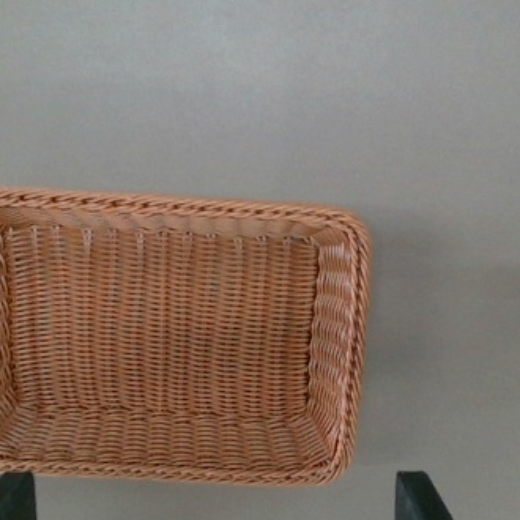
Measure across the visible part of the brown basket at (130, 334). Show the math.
Physical size ≈ 23.8 cm
Edge pixels: (140, 476), (154, 196)
Apparent size = √((154 − 140)² + (476 − 196)²) = 280 px
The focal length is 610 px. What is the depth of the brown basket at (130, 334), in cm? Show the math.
Distance = focal length × physical size ÷ apparent size = 610 × 23.8 ÷ 280 = 51.9 cm
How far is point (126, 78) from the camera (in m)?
0.507
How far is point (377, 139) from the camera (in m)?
0.521
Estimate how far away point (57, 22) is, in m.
0.497
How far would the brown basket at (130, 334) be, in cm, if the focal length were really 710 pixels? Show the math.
Distance = focal length × physical size ÷ apparent size = 710 × 23.8 ÷ 280 = 60.4 cm
